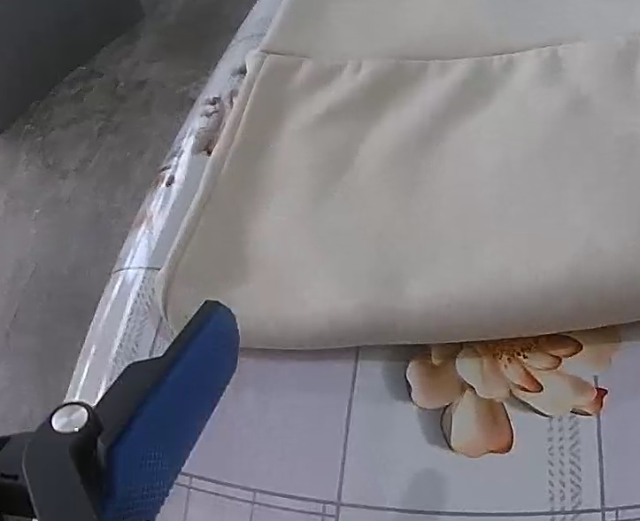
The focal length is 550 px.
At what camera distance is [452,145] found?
0.234m

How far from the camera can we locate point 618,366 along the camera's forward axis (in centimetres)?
19.4

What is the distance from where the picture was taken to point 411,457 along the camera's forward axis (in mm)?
202

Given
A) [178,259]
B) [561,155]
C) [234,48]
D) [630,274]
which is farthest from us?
[234,48]

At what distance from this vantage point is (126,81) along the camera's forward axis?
1.243m

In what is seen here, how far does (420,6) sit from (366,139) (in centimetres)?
9.3

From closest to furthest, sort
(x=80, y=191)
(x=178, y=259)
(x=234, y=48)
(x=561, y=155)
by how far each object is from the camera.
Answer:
(x=561, y=155)
(x=178, y=259)
(x=234, y=48)
(x=80, y=191)

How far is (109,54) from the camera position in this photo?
1.341 metres

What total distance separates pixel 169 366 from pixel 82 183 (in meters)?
1.113

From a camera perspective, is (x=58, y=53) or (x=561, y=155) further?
(x=58, y=53)

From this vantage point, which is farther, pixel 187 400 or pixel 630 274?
pixel 630 274

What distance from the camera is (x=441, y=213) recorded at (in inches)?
8.68

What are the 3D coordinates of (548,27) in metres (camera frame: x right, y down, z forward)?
(0.117, -0.121, 0.246)

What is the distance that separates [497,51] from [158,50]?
1227mm

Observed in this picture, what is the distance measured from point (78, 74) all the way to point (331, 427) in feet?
4.632

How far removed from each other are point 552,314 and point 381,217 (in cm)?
8.3

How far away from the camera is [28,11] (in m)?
1.138

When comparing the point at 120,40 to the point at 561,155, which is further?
the point at 120,40

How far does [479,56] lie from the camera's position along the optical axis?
0.826 ft

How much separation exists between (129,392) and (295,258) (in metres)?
0.150

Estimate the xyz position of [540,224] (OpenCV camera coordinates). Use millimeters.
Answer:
(85, -13, 199)

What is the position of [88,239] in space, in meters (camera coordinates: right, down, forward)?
(-0.454, -0.022, 0.998)

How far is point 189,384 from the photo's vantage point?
4.02 inches
